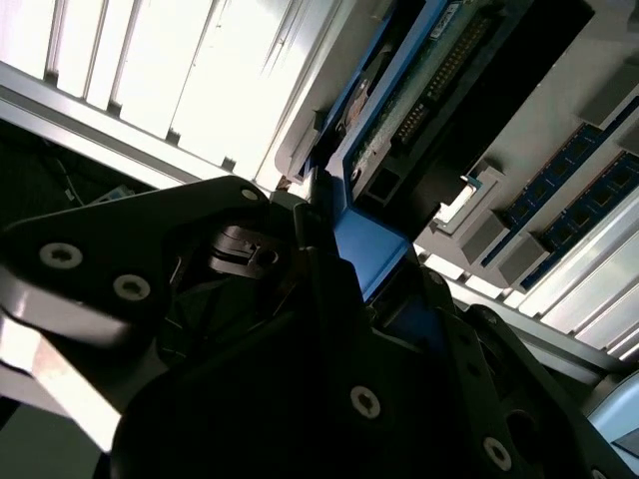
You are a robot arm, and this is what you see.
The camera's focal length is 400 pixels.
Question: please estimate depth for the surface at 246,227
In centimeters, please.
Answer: about 10.7 cm

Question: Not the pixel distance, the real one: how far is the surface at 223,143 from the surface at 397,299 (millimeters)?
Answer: about 181 mm

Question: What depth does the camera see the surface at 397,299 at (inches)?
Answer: about 5.0 in

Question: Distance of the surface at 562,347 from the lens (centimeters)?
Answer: about 34.8 cm

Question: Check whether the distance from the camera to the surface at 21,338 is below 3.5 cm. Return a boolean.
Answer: false

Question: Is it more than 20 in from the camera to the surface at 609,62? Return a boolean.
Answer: false

